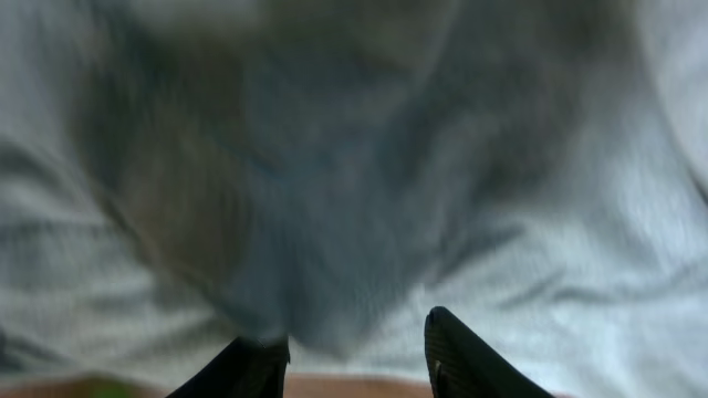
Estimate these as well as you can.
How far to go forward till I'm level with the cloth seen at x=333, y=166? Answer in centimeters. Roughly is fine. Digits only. 1
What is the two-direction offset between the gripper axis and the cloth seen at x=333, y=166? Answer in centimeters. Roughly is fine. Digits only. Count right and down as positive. [+0, -4]
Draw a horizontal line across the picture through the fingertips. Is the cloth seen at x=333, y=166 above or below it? above
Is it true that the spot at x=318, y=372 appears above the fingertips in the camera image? no
